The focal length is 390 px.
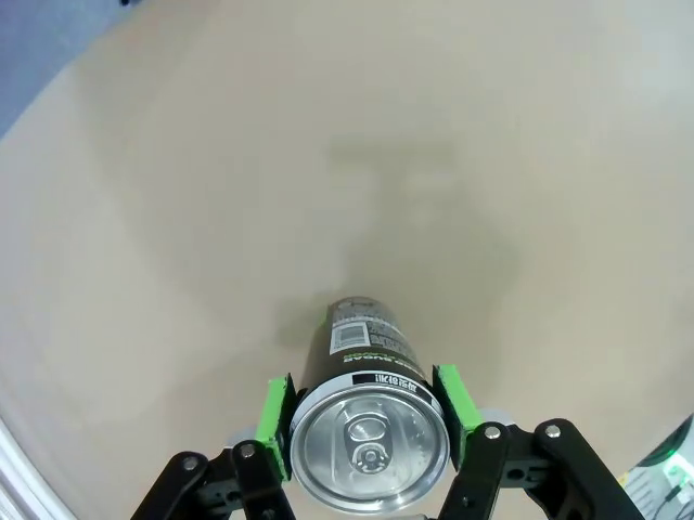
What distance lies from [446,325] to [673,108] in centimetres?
29.2

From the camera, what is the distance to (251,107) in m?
0.248

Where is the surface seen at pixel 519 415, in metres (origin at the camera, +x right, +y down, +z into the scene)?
(0.129, 0.106, 0.277)

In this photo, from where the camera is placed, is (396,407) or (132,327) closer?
(396,407)

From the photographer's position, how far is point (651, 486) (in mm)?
435

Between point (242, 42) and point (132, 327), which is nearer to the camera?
point (242, 42)

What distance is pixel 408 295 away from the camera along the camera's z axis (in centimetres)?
26.5

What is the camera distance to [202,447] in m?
0.280

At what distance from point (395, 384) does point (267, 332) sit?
16.6 cm

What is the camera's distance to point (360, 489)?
0.392 feet

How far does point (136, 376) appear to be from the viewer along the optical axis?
27.2 cm

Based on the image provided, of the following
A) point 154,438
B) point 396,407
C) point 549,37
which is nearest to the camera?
point 396,407

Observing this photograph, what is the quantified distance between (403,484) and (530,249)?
0.201 metres

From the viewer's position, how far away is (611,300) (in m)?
0.266

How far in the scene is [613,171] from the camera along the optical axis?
0.253m

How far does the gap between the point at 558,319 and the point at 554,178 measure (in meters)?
0.105

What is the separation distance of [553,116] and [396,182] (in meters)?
0.133

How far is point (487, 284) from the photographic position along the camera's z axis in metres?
0.264

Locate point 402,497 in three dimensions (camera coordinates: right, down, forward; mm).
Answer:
(16, 75, 120)

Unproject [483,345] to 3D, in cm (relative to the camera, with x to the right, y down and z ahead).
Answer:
(9.2, 4.7, 27.0)

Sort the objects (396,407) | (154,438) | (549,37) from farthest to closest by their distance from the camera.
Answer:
1. (154,438)
2. (549,37)
3. (396,407)

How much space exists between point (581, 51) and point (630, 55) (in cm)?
5.7
